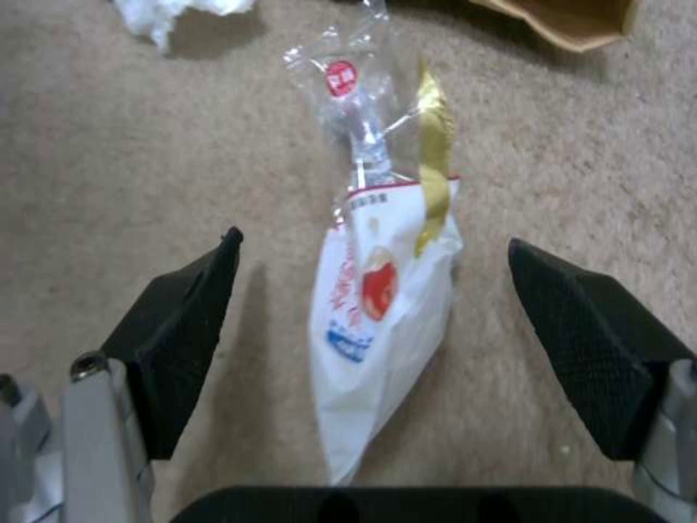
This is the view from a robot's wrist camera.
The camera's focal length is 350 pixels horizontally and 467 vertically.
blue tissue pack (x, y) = not found
